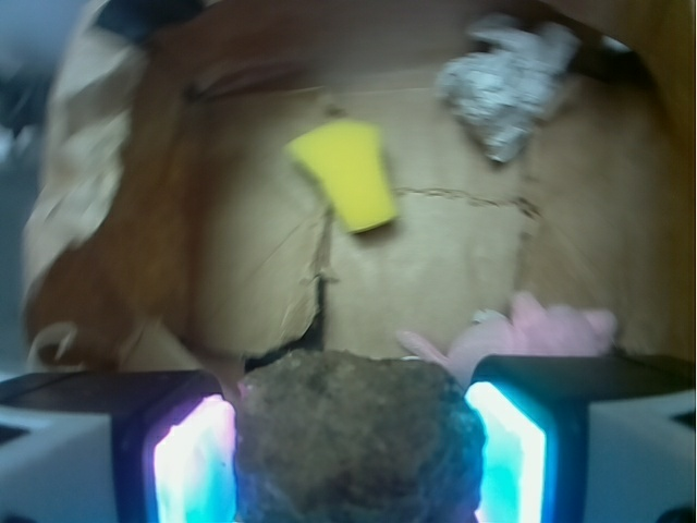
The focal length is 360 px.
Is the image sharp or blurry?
Blurry
Along the viewing direction, how far away is the surface at (232, 256)?
20.9cm
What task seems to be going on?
A gripper seems to be picking up or placing a rough, grey-brown object at a cardboard box.
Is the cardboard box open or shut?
The cardboard box is open.
Is the surface at (148, 195) nearer the camera than the pink soft toy at (534, 333), or is it the reverse?
the pink soft toy at (534, 333)
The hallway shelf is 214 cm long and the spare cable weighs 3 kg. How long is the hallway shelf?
The hallway shelf is 214 cm long.
